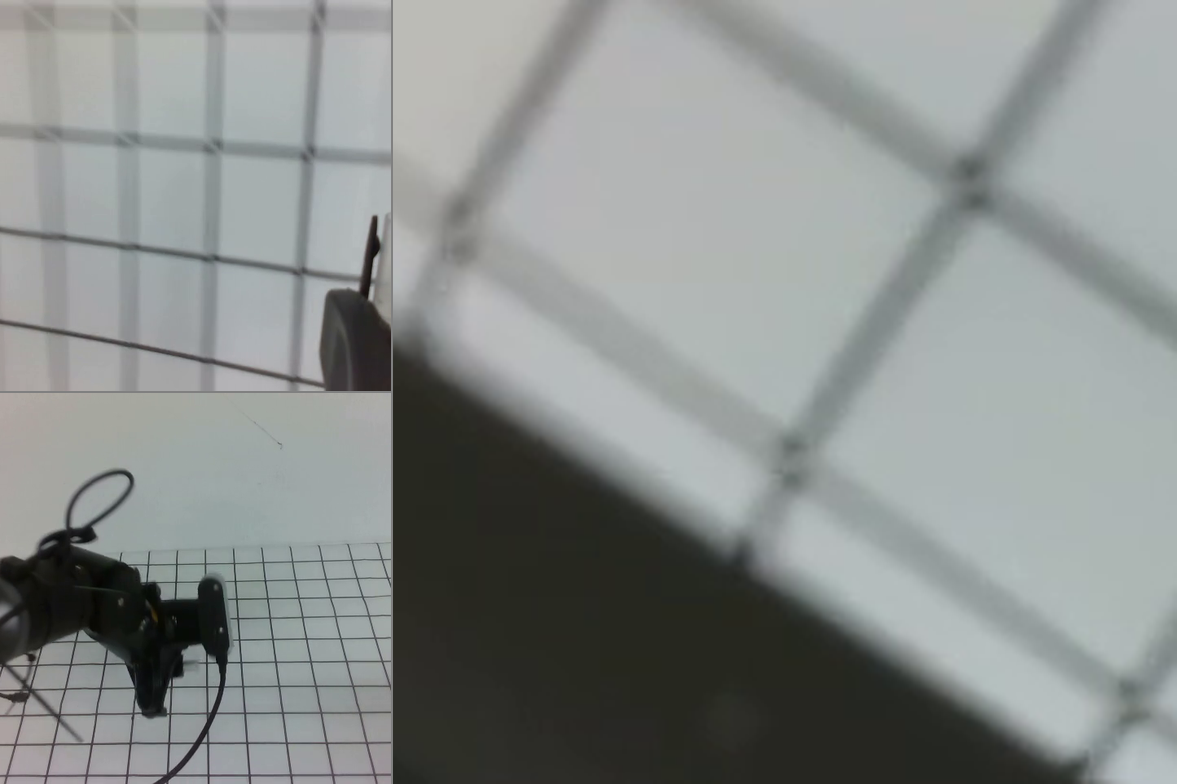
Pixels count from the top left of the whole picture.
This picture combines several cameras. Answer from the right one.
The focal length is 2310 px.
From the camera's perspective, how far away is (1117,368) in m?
0.253

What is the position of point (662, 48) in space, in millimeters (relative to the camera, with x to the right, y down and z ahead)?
(-13, -37, 258)

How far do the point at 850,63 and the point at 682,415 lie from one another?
42mm

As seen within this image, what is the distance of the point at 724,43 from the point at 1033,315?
44 millimetres

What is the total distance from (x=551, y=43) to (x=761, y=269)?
3.3cm

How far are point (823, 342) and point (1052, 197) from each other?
0.097ft

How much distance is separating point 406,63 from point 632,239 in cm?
3.0

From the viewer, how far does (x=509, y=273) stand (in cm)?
26.2

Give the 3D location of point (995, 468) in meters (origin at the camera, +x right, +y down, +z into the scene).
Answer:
(0.023, 0.008, 0.255)

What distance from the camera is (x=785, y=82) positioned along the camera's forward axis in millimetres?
257

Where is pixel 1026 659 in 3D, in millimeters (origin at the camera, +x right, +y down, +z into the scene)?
(26, 29, 254)

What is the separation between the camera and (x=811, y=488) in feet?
0.848

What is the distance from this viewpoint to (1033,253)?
10.01 inches

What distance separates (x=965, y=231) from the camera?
255 millimetres

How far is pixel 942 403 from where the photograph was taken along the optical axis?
0.255 m

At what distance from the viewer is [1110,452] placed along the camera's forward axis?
0.829 ft

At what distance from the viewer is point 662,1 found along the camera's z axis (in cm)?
25.8

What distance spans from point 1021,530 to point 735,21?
2.46 inches
